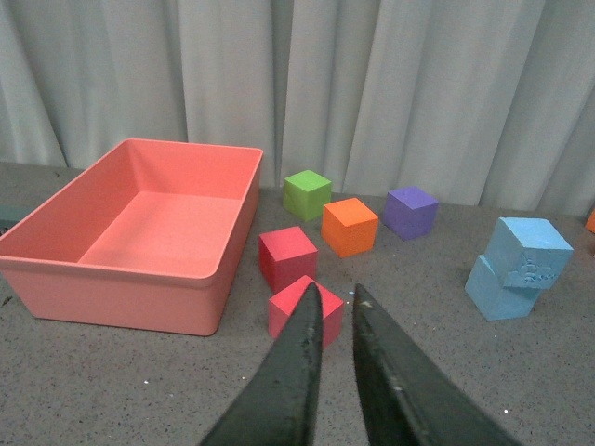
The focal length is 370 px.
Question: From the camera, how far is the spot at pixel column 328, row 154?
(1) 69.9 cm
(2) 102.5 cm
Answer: (1)

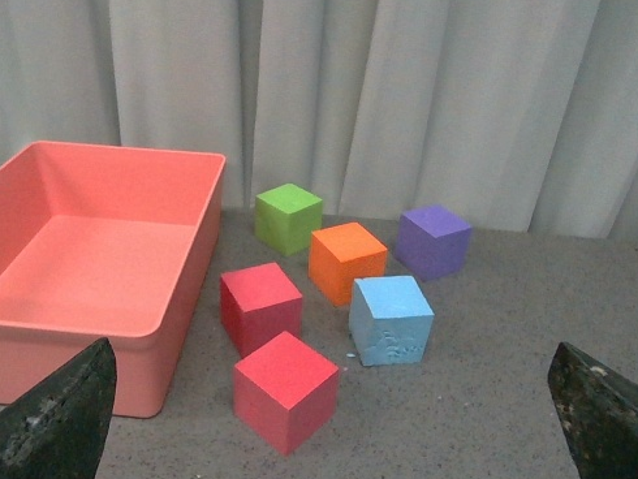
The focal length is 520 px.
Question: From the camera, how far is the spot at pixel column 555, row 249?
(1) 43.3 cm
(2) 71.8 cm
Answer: (2)

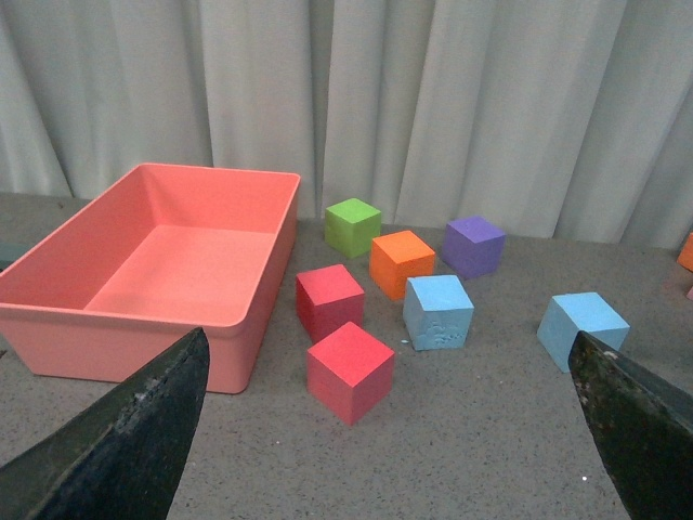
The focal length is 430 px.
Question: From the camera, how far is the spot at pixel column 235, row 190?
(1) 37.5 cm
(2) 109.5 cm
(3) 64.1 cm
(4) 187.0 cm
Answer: (3)

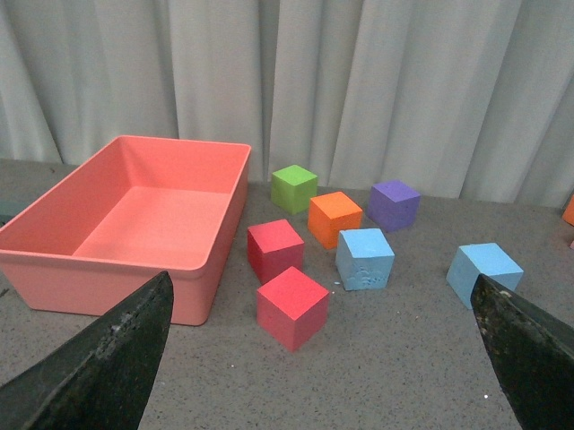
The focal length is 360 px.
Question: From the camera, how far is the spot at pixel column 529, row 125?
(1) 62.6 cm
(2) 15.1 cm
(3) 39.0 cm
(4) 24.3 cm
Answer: (1)

